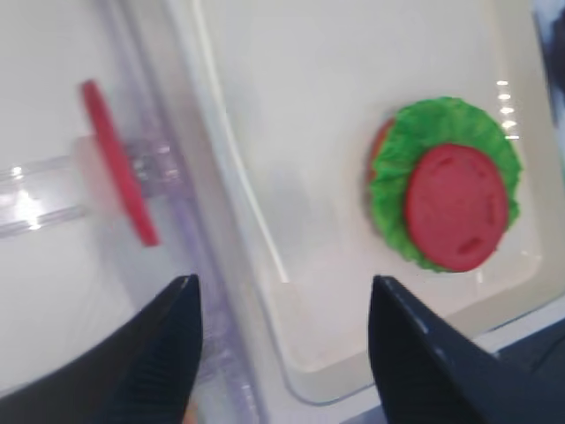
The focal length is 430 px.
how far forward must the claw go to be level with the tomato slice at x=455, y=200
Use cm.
Approx. 15.9 cm.
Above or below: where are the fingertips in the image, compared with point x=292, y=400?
Above.
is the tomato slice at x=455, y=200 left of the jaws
Nope.
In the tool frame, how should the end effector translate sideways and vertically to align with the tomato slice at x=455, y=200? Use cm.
Right: 11.4 cm, then down: 3.9 cm.
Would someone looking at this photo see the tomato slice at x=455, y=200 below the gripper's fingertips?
Nope.
